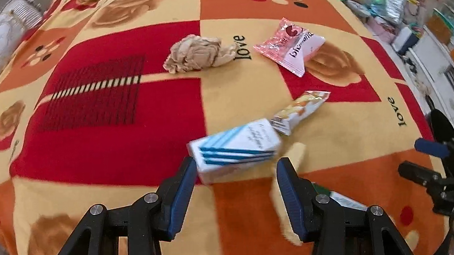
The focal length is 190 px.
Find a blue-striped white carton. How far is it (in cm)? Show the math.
Position in the image: (236, 149)
Edges: (228, 129), (243, 169)
Span in the image = √((243 - 228)² + (169 - 129)²) = 43 px
Actual span ≈ 3.4 cm
Depth = focal length · actual span / span in the image = 190 · 3.4 / 43 = 15.0 cm
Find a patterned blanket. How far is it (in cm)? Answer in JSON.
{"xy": [114, 131], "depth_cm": 17.1}
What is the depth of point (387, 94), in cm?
24.6
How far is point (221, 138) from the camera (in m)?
0.152
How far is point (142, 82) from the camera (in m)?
0.207
